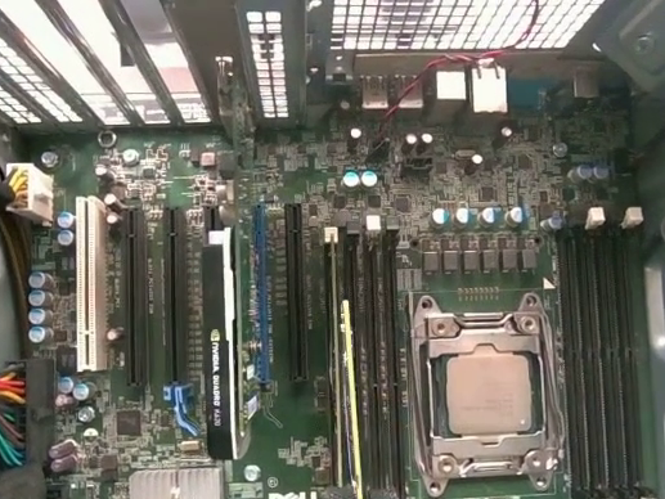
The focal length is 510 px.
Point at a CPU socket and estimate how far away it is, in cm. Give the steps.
Location: (486, 412)
Edge pixels: (479, 313), (491, 476)
Size in the image = √((491 − 479)² + (476 − 313)²) = 163 px
Real size ≈ 8.3 cm
Distance from the camera = focal length × real size ÷ size in the image = 510 × 8.3 ÷ 163 = 26.0 cm
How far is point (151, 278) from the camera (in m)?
0.262
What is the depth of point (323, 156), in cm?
27.0
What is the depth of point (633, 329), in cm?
27.0
